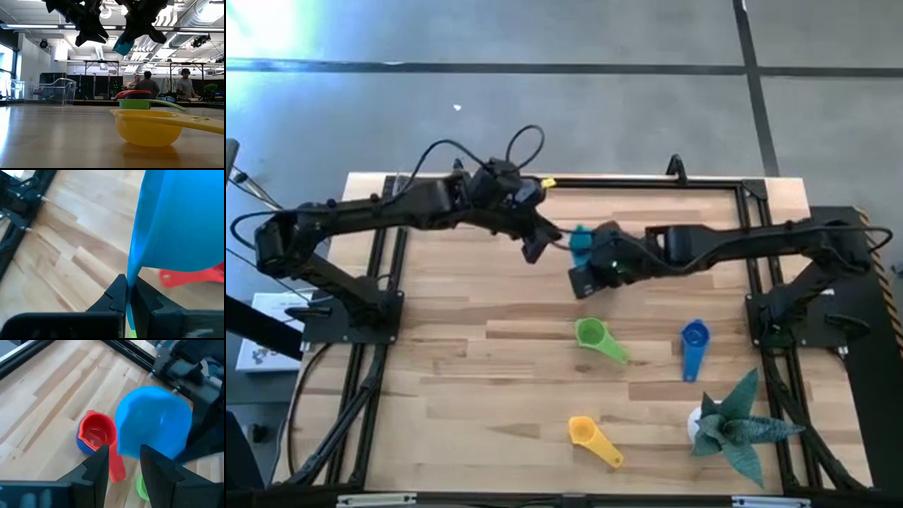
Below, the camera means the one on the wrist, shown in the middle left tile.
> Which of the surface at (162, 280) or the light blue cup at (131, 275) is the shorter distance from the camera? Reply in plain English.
The light blue cup at (131, 275), by the look of it.
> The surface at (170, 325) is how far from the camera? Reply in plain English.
The depth is 45 mm.
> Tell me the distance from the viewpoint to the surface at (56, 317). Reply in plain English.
Roughly 35 mm from the viewpoint.
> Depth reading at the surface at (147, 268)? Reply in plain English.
Close to 290 mm.
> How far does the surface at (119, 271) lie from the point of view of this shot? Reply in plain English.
315 mm.
